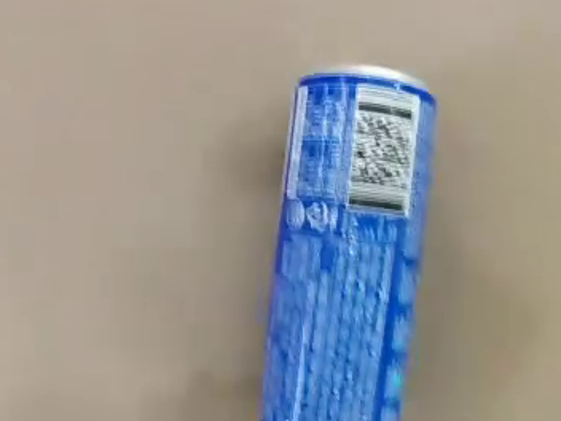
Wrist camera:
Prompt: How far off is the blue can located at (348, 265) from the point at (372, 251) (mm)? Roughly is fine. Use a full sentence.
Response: A straight line from the point at (372, 251) to the blue can located at (348, 265) would be 9 mm long.

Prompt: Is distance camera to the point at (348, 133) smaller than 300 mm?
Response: yep

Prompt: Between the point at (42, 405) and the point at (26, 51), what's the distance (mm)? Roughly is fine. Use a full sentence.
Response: The 3D distance between the point at (42, 405) and the point at (26, 51) comes to 152 mm.

